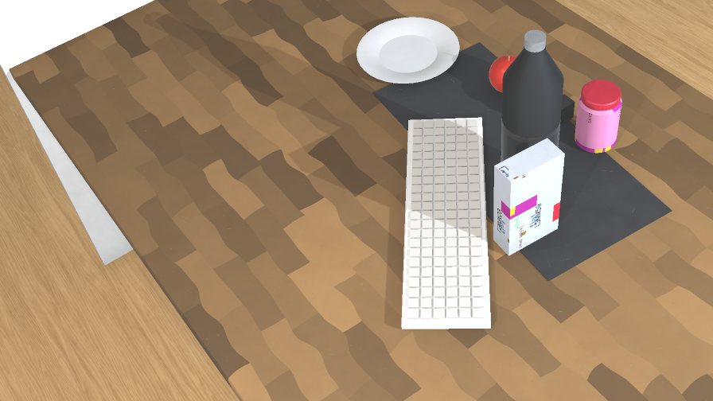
Taking the keyboard seen at (446, 227) as the closer one, how much farther is the plate seen at (407, 50)? I need it in feet.
Answer:
~1.0 feet
closest to cam between the bottle seen at (531, 98) and the spot at pixel (496, 149)?
Answer:
The bottle seen at (531, 98)
What's the camera's distance to the jar seen at (598, 116)? I need it in feet.
Answer:
~4.8 feet
Depth to the spot at pixel (394, 42), please. I need it in feet.
Answer:
~5.8 feet
How far is the jar seen at (598, 116) from the spot at pixel (465, 138)? I need it in feet.
Answer:
~0.7 feet
Give me the direct distance from the spot at pixel (442, 257) to the spot at pixel (456, 43). I need it in feet.
Answer:
~1.7 feet
